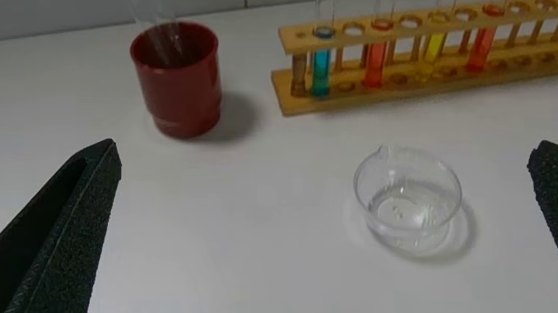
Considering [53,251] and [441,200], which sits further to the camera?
[441,200]

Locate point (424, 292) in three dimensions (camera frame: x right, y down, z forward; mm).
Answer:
(115, 108, 414)

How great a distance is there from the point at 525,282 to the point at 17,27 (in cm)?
63.6

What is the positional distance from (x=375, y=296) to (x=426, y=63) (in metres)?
0.284

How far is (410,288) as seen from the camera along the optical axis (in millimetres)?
417

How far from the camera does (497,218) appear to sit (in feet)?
1.512

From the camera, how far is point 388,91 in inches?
22.10

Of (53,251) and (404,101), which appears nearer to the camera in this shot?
(53,251)

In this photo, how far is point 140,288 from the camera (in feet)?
1.381

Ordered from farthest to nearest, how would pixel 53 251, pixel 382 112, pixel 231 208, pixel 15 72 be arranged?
pixel 15 72 → pixel 382 112 → pixel 231 208 → pixel 53 251

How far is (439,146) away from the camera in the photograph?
0.522m

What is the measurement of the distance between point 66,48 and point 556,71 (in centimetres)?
56.3

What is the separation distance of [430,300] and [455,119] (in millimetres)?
212

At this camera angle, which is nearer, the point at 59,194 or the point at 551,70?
the point at 59,194

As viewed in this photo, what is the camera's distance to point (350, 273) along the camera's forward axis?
0.428m

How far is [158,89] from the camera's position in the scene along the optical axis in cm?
48.7

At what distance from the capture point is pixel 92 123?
1.793ft

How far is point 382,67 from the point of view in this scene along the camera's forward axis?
1.817ft

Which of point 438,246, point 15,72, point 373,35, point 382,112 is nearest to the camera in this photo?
point 438,246

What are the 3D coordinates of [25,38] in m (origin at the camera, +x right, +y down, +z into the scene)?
(-0.309, -0.144, 0.652)

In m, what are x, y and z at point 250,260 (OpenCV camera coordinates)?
(-0.023, 0.086, 0.437)

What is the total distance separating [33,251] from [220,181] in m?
0.405

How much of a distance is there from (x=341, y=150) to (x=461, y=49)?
0.645ft
